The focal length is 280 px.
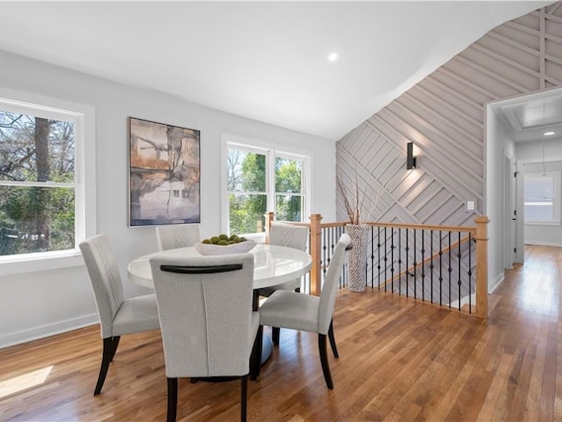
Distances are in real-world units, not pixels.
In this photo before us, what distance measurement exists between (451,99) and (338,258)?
3.54 m

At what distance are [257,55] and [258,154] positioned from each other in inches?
62.9

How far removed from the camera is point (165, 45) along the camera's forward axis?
8.73 feet

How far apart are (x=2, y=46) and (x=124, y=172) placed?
130cm

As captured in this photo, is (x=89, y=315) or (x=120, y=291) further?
(x=89, y=315)

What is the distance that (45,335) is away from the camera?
8.36 ft

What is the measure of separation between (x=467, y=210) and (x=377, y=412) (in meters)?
3.25

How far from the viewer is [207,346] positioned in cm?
138

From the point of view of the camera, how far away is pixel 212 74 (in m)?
3.17

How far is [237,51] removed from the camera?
9.62 feet

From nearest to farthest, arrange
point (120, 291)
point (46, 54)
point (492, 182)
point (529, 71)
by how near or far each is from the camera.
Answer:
point (120, 291) → point (46, 54) → point (529, 71) → point (492, 182)

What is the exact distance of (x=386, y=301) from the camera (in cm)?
337

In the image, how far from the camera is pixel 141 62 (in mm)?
2780

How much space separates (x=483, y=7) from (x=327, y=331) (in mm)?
3937

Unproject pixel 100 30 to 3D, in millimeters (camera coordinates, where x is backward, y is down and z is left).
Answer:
(-2373, -1499, 1498)

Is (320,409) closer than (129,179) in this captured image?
Yes

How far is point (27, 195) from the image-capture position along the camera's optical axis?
252 centimetres

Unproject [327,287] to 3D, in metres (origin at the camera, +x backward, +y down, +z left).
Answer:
(-1.80, 0.49, -0.30)

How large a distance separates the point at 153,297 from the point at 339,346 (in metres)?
1.51

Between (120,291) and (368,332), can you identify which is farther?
(368,332)

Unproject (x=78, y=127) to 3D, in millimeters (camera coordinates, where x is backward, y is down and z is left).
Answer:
(-2755, -805, 1948)

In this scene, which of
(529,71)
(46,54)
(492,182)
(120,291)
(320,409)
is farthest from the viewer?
(492,182)

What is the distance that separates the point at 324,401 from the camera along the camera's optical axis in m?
1.68
